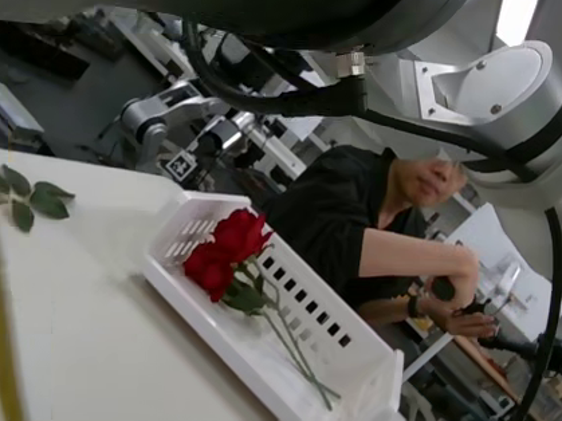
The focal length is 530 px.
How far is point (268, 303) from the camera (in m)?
0.815
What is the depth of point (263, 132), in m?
3.225
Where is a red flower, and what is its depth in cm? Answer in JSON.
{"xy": [243, 235], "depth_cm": 70.2}
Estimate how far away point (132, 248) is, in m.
0.708
